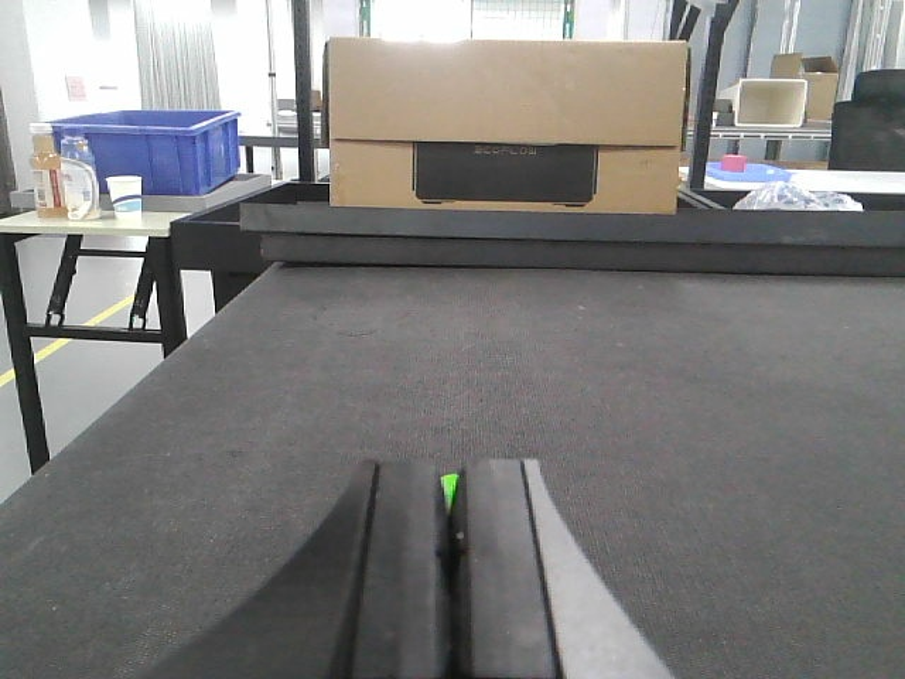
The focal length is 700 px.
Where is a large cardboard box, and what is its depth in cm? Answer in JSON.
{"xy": [506, 125], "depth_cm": 93.0}
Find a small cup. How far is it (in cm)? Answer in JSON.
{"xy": [125, 193], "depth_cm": 166.5}
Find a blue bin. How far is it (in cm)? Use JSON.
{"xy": [140, 150], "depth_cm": 165.9}
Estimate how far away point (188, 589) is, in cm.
34.1
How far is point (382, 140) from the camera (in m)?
0.943
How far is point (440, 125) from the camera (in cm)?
93.0
